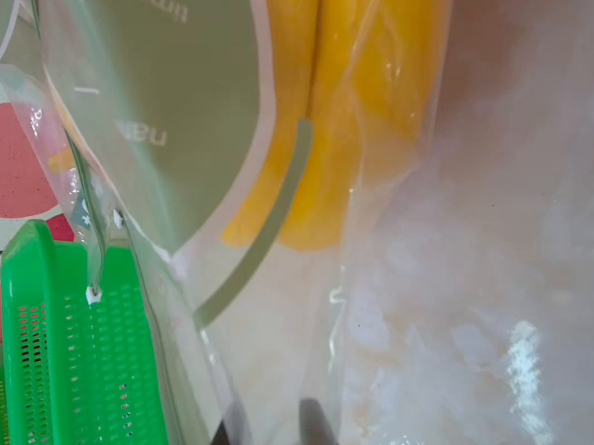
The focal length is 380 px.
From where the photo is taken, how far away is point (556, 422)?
141mm

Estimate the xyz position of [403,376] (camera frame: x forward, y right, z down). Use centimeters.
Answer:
(18.0, 4.8, 6.5)

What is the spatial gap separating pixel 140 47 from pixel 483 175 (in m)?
0.128

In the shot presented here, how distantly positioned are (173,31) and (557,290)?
144 millimetres

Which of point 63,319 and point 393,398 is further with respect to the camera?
point 63,319

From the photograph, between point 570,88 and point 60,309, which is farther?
point 60,309

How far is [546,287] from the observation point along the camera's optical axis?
0.140 meters

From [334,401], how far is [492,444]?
76 millimetres

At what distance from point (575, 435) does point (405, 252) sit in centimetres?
8.0

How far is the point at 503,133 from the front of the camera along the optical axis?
146 mm

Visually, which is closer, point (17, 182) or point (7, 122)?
point (7, 122)

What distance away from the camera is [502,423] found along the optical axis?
153 millimetres

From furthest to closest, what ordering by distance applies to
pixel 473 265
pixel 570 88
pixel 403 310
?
pixel 403 310
pixel 473 265
pixel 570 88

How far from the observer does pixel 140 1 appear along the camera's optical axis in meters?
0.084

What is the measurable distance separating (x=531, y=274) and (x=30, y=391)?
552 millimetres

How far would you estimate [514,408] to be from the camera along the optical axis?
0.150 m

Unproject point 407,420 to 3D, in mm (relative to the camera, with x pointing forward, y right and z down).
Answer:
(180, 50, 84)

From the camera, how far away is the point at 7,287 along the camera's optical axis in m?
0.439

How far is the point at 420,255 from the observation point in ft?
0.559

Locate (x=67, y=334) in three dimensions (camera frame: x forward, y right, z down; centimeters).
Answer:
(28.3, -18.0, 8.1)

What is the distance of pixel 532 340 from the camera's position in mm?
144

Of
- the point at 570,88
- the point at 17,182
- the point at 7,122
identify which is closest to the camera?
the point at 570,88

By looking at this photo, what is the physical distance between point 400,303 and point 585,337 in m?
0.065
